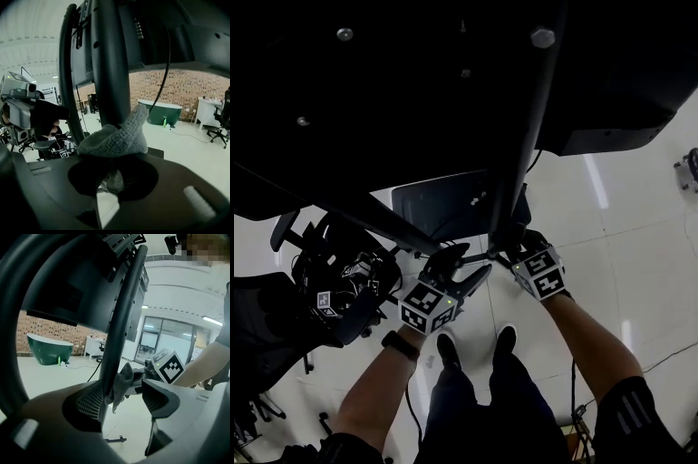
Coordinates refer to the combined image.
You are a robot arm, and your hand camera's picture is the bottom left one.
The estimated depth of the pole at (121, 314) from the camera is 13 cm.
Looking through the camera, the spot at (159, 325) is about 295 cm away.
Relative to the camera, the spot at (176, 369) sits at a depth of 11 cm.
